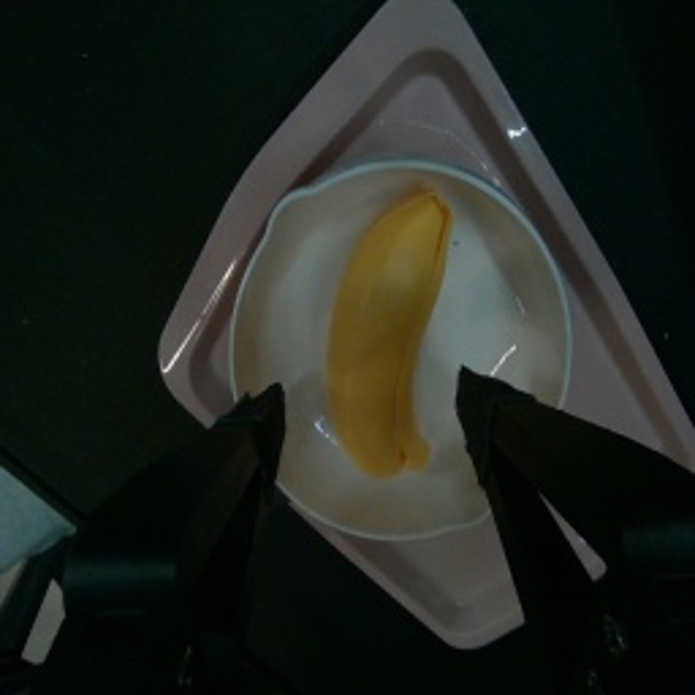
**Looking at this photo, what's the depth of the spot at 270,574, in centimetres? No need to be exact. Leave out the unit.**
22

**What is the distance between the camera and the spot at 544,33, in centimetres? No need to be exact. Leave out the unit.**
14

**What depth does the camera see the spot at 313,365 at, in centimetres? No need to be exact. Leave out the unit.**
17

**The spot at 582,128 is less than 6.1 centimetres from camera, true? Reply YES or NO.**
NO.

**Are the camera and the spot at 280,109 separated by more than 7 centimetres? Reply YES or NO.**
YES.

